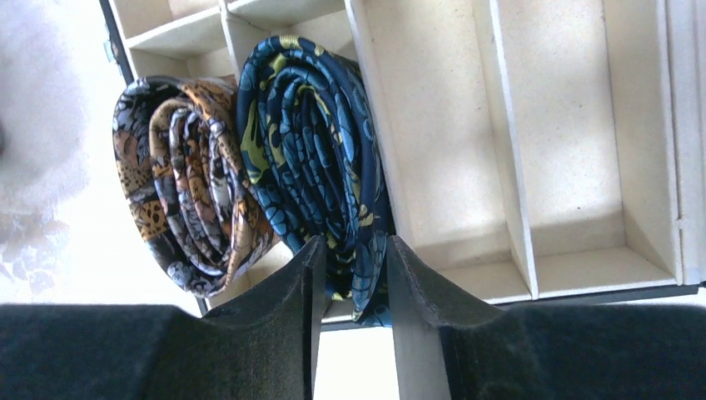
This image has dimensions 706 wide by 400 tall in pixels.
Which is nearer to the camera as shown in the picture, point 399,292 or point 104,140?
point 399,292

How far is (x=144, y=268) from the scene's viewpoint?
27.1cm

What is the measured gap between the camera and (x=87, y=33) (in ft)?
0.776

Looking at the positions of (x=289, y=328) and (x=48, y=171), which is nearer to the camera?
(x=289, y=328)

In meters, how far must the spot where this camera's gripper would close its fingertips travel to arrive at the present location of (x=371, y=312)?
0.039

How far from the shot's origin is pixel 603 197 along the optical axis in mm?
188

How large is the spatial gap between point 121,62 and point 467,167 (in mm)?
188

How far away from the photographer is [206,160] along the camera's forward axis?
191mm

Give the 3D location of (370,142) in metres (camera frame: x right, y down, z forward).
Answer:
(0.004, -0.024, 0.140)

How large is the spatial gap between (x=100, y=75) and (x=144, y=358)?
0.922ft

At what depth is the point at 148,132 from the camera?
0.169 metres

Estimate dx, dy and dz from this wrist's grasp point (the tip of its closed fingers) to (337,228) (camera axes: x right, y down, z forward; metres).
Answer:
(-0.009, -0.004, 0.029)

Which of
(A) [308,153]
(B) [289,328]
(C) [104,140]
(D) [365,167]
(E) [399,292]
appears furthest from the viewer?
(C) [104,140]

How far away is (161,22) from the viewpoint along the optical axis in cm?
20.0

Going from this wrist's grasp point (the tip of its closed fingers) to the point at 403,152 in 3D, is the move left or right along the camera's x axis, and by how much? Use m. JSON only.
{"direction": "right", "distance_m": 0.026}

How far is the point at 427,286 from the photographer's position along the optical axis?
0.092 metres

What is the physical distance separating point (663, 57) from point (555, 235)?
9.6 cm

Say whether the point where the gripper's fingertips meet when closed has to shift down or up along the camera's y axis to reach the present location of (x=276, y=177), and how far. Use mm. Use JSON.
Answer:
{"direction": "up", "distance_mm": 29}

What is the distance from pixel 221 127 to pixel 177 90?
0.104 ft

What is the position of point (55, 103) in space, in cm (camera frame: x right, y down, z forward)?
(-21.6, -7.3, 25.3)

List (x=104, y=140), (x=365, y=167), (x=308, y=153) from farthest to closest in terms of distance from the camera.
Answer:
(x=104, y=140), (x=308, y=153), (x=365, y=167)

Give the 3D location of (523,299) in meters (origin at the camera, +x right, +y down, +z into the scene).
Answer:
(0.077, 0.044, 0.170)

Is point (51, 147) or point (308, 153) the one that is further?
point (51, 147)

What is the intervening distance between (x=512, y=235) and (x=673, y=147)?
7.7 cm

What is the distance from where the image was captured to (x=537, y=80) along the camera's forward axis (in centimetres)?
18.2

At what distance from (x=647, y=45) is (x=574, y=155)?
5.8 centimetres

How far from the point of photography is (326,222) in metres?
0.179
